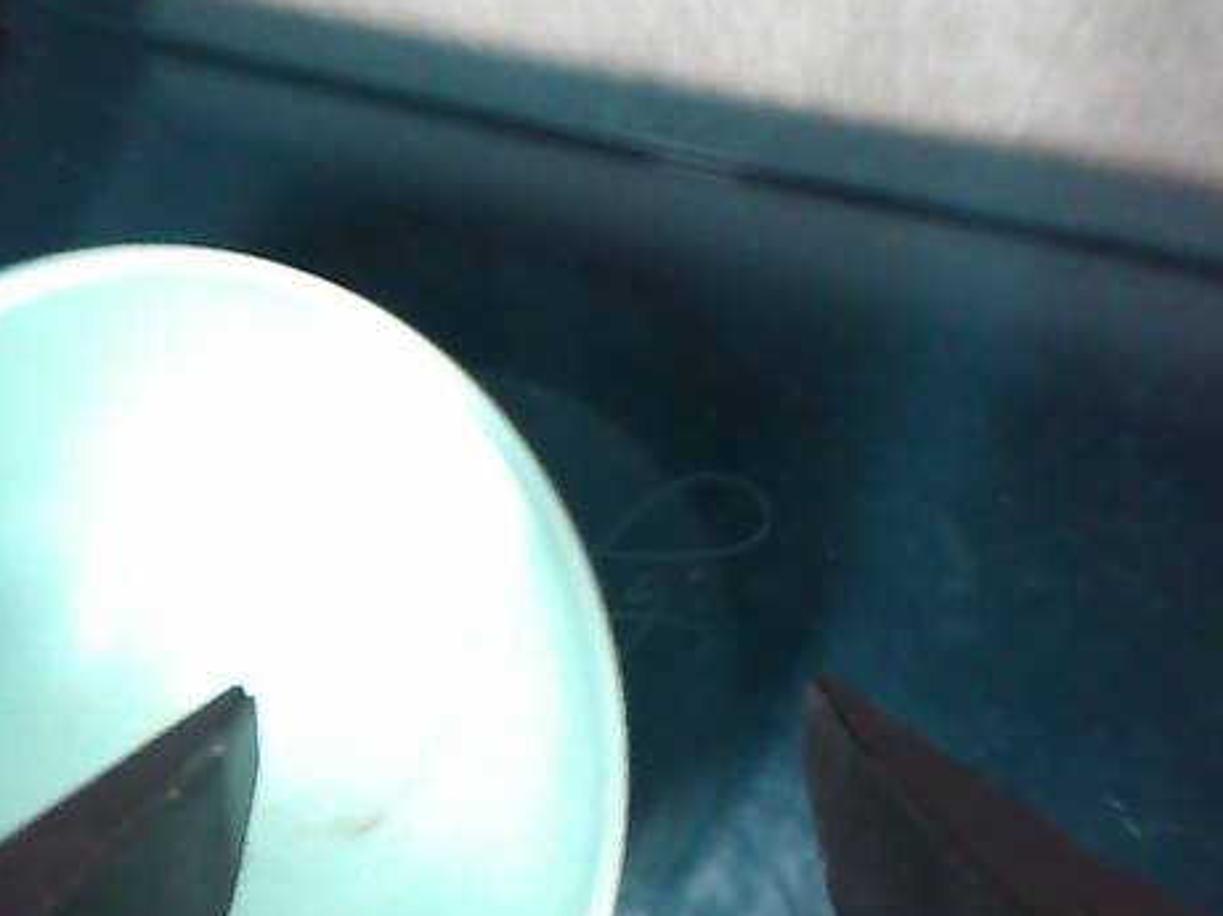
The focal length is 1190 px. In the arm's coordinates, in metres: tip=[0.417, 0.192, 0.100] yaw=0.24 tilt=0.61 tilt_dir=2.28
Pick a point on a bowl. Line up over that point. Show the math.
Bowl: pixel (123, 484)
Going straight down, the gripper lands at: (579, 711)
Gap right in the image ≈ -0.079 m
Gap up in the image ≈ 0.032 m
Image right, in the arm's axes = (cos(yaw), sin(yaw)) = (cos(0.24), sin(0.24)) = (0.971, 0.238)
Image up, in the arm's axes = (-sin(yaw), cos(yaw)) = (-0.238, 0.971)
Move = gap right × image right + gap up × image up = -0.079 × (0.971, 0.238) + 0.032 × (-0.238, 0.971) = (-0.084, 0.012) m
Goal = tip + move = (0.417, 0.192) + (-0.084, 0.012) = (0.333, 0.204) m
Length of the move = √((-0.084)² + 0.012²) = 0.085 m
Lined up to begin with (within 0.02 m)? 0.085 ≥ 0.02, so no
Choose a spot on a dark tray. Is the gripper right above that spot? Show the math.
Dark tray: pixel (966, 431)
Going straight down, the gripper lands at: (579, 711)
Gap right in the image ≈ 0.047 m
Gap up in the image ≈ 0.040 m
Image right, in the arm's axes = (cos(yaw), sin(yaw)) = (cos(0.24), sin(0.24)) = (0.971, 0.238)
Image up, in the arm's axes = (-sin(yaw), cos(yaw)) = (-0.238, 0.971)
Move = gap right × image right + gap up × image up = 0.047 × (0.971, 0.238) + 0.040 × (-0.238, 0.971) = (0.036, 0.050) m
Goal = tip + move = (0.417, 0.192) + (0.036, 0.050) = (0.453, 0.242) m
Length of the move = √(0.036² + 0.050²) = 0.062 m
Lined up (within 0.02 m)? 0.062 ≥ 0.02, so no
